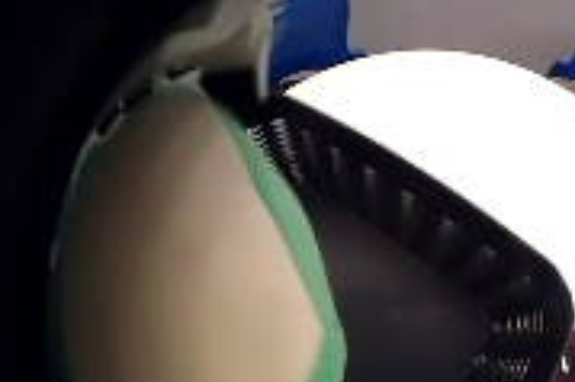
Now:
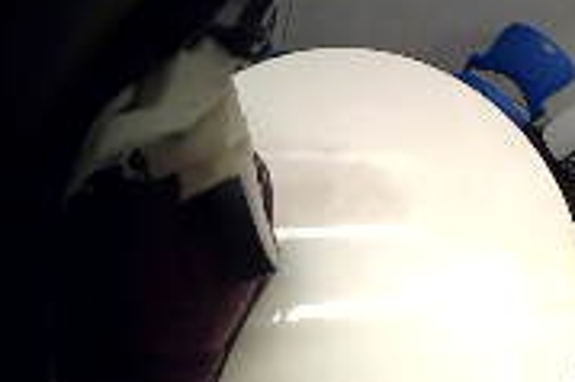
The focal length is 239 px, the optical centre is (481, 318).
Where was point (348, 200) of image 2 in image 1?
hidden
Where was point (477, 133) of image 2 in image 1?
out of view
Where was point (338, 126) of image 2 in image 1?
[494, 152]
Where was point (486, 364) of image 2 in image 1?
out of view
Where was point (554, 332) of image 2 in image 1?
out of view
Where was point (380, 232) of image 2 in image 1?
hidden
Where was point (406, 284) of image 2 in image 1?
out of view
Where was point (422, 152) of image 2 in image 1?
out of view
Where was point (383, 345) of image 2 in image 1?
out of view
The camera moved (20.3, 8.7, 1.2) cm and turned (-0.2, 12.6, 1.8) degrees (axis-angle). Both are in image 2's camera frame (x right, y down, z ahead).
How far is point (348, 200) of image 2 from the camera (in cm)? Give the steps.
In image 1: hidden, so can't triangulate
Depth ≈ 33.0 cm
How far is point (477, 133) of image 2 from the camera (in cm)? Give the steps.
In image 1: out of view, so can't triangulate
Depth ≈ 48.6 cm
